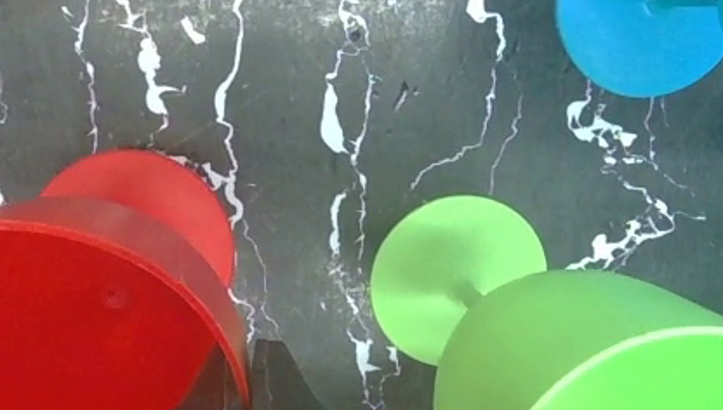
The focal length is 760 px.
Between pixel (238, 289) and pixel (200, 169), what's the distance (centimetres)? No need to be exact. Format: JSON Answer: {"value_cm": 5}
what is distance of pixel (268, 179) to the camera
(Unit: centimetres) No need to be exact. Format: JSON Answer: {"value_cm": 30}
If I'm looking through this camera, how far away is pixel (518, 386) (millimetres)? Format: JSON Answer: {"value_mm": 164}
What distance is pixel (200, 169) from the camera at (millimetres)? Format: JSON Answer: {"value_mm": 298}
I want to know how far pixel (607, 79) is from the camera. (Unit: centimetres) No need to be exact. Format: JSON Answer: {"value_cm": 31}
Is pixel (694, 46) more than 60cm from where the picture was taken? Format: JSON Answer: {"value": false}
